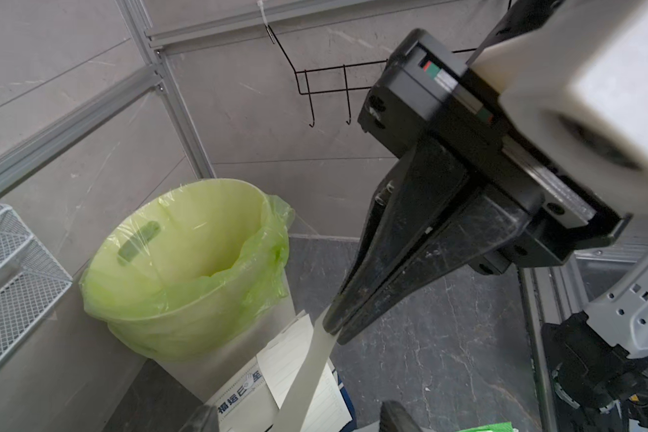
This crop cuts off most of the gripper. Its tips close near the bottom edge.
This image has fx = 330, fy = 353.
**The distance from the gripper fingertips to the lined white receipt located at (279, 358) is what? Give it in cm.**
25.6

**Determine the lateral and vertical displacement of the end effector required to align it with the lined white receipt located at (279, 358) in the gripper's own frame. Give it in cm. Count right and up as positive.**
(-1.8, -17.0)

